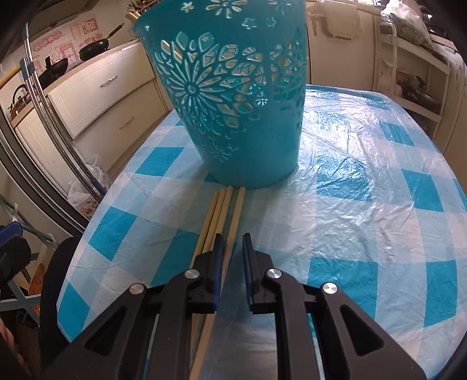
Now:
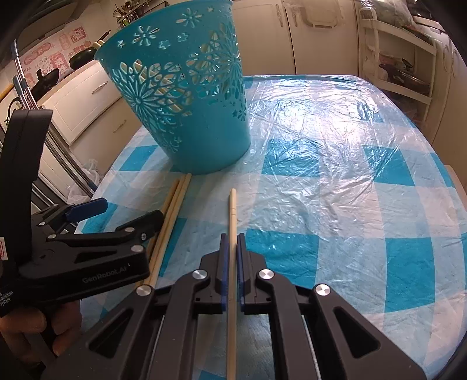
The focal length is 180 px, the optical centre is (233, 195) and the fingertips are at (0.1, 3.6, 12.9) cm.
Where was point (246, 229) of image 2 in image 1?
[310, 257]
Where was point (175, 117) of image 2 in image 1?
[240, 119]
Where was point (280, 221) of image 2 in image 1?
[343, 248]
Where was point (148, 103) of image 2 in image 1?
[206, 95]
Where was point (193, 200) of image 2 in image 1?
[243, 222]
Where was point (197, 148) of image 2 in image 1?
[252, 159]
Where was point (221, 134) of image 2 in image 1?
[281, 146]
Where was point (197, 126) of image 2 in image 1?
[262, 134]
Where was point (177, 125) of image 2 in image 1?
[239, 130]
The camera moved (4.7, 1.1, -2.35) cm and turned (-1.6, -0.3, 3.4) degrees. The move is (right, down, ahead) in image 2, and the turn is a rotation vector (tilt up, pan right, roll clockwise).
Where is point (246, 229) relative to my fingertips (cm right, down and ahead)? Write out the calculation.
Same point in image 1: (310, 257)
Lens distortion: too large to triangulate
Depth: about 13.6 cm
Right of the camera = (x - centre x) * depth / focal length = (246 - 233) * 13.6 / 180 = 1.0 cm
Down from the camera = (y - centre y) * depth / focal length = (229 - 195) * 13.6 / 180 = 2.6 cm
From the fingertips = (right, down, depth) - fingertips = (1.0, 2.6, 13.6) - (0.1, 3.6, 12.9) = (0.9, -1.0, 0.7) cm
Would closing now pinch that exact spot? maybe
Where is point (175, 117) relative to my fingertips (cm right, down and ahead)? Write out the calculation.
Same point in image 1: (240, 119)
Lens distortion: too large to triangulate
Depth: about 12.7 cm
Right of the camera: about -4.5 cm
Down from the camera: about -6.2 cm
From the fingertips = (right, down, depth) - fingertips = (-4.5, -6.2, 12.7) - (0.1, 3.6, 12.9) = (-4.6, -9.8, -0.2) cm
Would closing now pinch that exact spot? no
